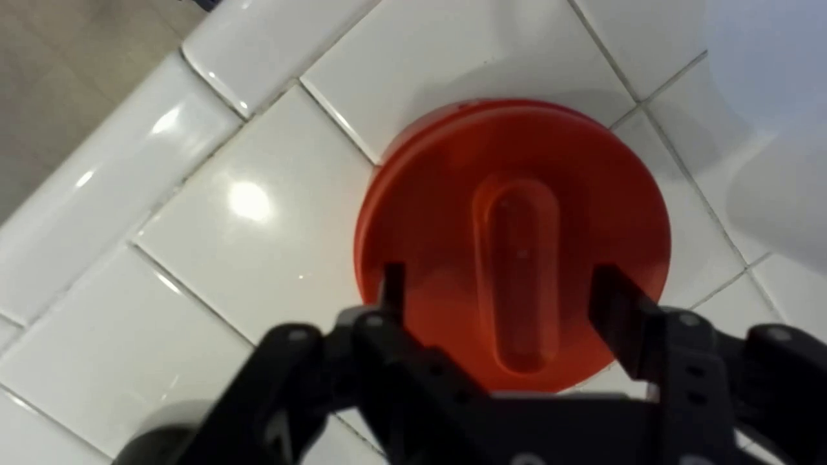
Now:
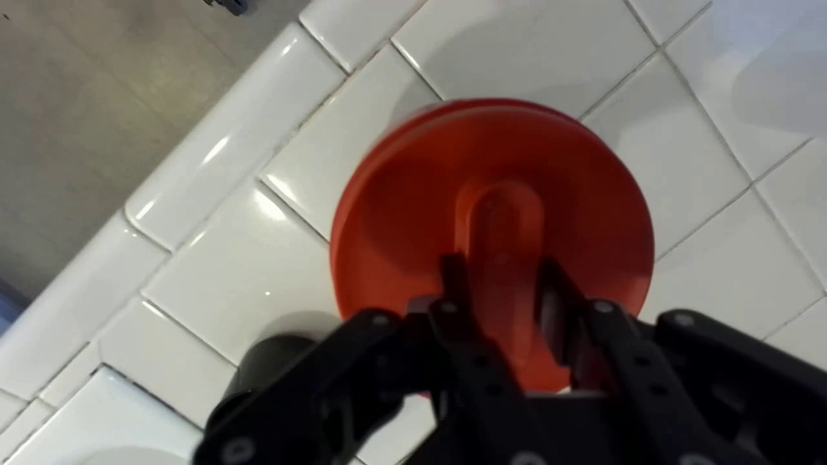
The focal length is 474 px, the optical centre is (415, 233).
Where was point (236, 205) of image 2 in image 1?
[105, 273]
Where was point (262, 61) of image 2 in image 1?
[133, 98]
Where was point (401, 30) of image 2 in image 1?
[312, 68]
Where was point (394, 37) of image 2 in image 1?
[304, 77]
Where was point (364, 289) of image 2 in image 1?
moved
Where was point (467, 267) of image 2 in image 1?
moved
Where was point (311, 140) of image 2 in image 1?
[198, 199]
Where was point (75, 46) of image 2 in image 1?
[35, 36]
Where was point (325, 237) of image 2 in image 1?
[221, 315]
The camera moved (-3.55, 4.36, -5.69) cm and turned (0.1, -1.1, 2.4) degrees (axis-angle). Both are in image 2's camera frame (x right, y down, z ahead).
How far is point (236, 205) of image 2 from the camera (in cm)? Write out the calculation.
In image 1: (105, 273)
Lens distortion: small
Corrected for the turn = (105, 273) rotated by (-0.1, 1.1, -2.4) degrees = (120, 286)
Shift in x = 120 − 236 = -116 px
Pixels from centre = 120 − 415 = -295 px
Depth = (focal length × move right − pixels from centre × move ahead) ÷ shift = (474 × (-3.55) − (-295) × (-5.69)) ÷ (-116) = (-1682.7 − 1678.55) ÷ (-116) = -3361.25 ÷ (-116) = 29.0 cm
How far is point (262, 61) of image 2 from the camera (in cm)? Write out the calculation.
In image 1: (133, 98)
Lens distortion: small
Corrected for the turn = (133, 98) rotated by (-0.1, 1.1, -2.4) degrees = (140, 112)
Shift in x = 140 − 262 = -122 px
Pixels from centre = 140 − 415 = -275 px
Depth = (focal length × move right − pixels from centre × move ahead) ÷ shift = (474 × (-3.55) − (-275) × (-5.69)) ÷ (-122) = (-1682.7 − 1564.75) ÷ (-122) = -3247.45 ÷ (-122) = 26.6 cm
